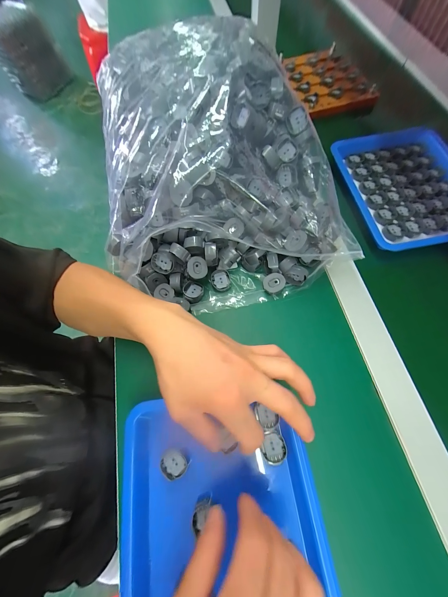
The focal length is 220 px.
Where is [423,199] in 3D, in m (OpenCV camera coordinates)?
(0.303, -0.151, 0.337)

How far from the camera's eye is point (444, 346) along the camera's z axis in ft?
2.34

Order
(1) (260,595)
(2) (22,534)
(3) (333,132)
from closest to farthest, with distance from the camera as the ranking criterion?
1. (1) (260,595)
2. (2) (22,534)
3. (3) (333,132)

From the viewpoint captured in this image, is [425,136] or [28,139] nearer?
[425,136]

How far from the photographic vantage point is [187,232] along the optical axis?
0.28 metres

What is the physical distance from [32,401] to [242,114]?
387mm

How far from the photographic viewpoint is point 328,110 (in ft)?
1.42

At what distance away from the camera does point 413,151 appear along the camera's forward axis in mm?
370

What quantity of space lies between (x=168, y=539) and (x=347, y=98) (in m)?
0.71

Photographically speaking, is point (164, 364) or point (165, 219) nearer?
point (164, 364)

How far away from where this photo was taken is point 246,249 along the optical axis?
0.30 meters

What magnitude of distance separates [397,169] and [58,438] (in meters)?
0.61

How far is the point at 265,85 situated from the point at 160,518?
49.2 centimetres

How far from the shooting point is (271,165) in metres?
0.27

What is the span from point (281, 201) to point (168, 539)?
0.38 metres

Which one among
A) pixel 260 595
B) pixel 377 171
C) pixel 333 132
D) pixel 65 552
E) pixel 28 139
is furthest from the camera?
pixel 28 139

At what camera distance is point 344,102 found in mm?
431

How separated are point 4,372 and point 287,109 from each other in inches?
16.24

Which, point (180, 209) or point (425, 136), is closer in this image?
point (180, 209)

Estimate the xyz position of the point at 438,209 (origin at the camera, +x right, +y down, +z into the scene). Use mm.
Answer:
(317, -131, 328)

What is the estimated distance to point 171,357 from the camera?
178 mm

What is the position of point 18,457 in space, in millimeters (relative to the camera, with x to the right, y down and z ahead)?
(-204, 158, 221)

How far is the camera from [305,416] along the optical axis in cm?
18.8
